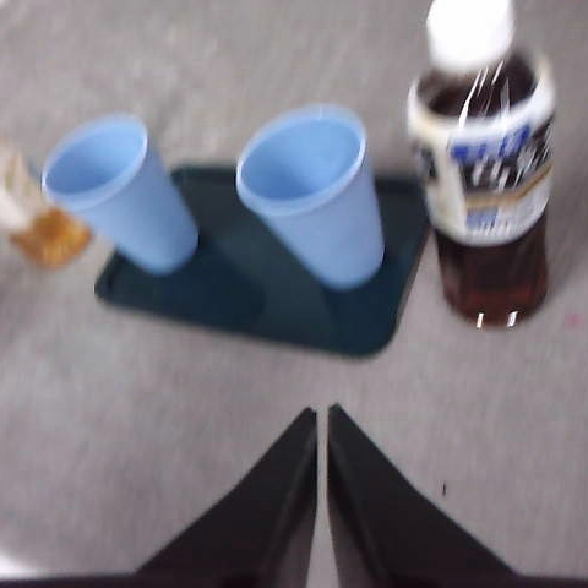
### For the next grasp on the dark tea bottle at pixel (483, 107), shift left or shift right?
Right

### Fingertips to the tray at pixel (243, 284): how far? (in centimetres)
About 31.6 centimetres

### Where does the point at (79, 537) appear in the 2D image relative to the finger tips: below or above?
Below

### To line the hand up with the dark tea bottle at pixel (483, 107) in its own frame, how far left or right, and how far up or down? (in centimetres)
Right 6.6 centimetres; up 6.1 centimetres

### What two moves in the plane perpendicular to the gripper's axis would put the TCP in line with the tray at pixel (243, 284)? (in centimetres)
Left 6.0 centimetres; down 7.8 centimetres

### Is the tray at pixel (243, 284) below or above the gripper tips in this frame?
Above

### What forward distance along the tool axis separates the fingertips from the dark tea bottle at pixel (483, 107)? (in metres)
About 0.134 metres

